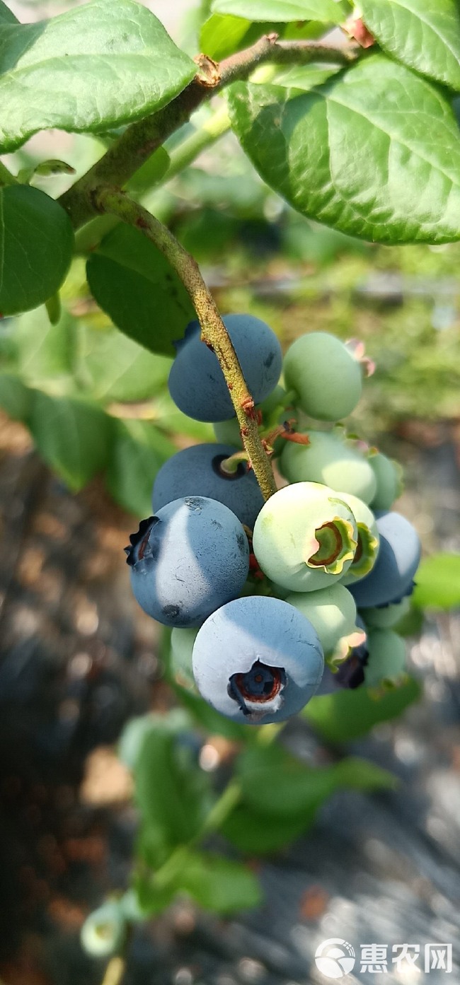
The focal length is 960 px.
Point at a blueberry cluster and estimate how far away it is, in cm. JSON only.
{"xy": [283, 543], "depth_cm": 11.8}
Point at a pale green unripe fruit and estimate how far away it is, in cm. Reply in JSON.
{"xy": [304, 539], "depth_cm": 11.6}
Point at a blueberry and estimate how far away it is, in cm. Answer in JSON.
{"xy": [257, 660], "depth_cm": 11.6}
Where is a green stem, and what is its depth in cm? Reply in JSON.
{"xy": [206, 321], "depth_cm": 11.6}
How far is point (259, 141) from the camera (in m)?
0.128
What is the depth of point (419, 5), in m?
0.138
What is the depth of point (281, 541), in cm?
11.8
